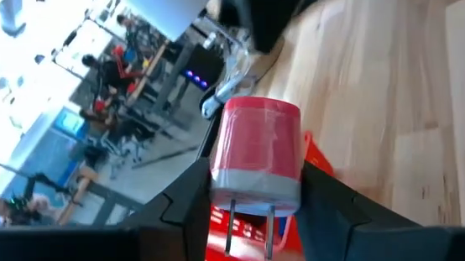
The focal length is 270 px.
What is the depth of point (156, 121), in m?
3.694
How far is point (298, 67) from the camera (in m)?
0.452
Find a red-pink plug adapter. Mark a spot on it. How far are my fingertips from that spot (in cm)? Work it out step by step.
Where the fingertips would meet: at (251, 175), depth ≈ 11.0 cm
Red-pink plug adapter: at (256, 146), depth ≈ 8.5 cm
Forward = object depth - fingertip depth = 8.5 - 11.0 = -2.5 cm
Right of the fingertips ≈ -0.1 cm
Down from the fingertips ≈ -1.3 cm
Total distance = √(forward² + right² + down²) = √((-2.5)² + (-0.1)² + (-1.3)²) = 2.8 cm
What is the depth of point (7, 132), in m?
3.797
